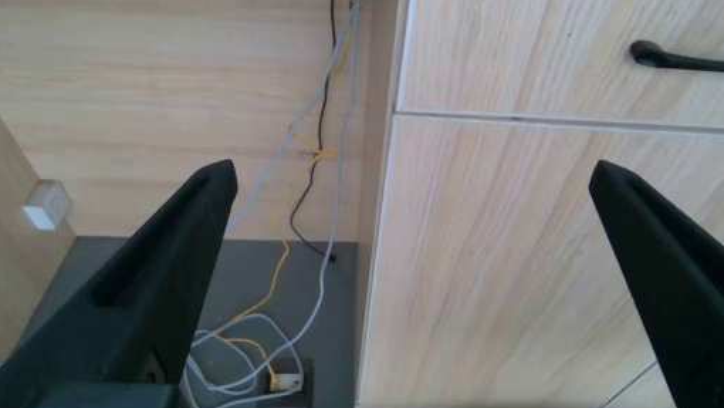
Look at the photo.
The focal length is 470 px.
**Is the cabinet at (525, 256) nearer the camera than pixel (631, 20), or is it the reverse?**
Closer: pixel (631, 20)

**Is pixel (161, 132) further back in the scene than pixel (648, 4)?**
yes

**Pixel (358, 20) or pixel (7, 222): which one is farther away from the camera?**
I think pixel (7, 222).

**How far off is pixel (132, 176) from whoever took this picture?**
Looks like 42.4 in.

